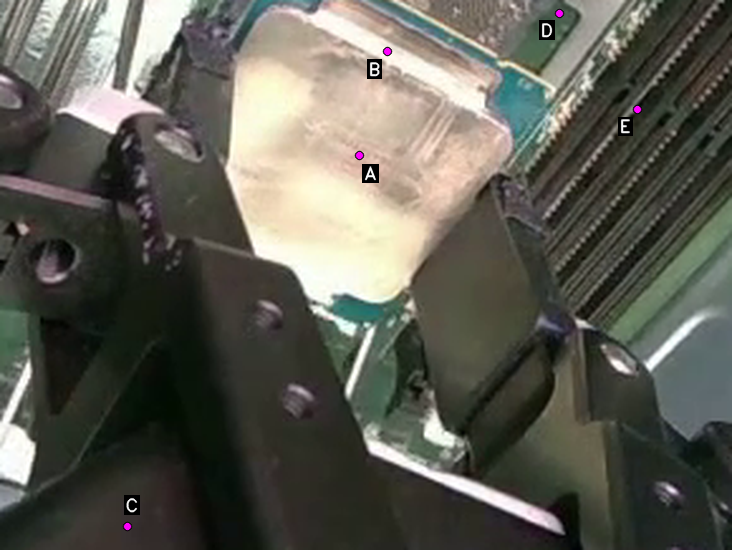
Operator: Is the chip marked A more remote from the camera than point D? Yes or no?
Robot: no
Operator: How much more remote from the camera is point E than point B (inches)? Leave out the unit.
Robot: 2.1
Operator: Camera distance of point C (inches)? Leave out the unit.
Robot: 2.7
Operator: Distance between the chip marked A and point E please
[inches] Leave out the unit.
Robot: 2.8
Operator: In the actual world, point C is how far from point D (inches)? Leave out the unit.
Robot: 5.5
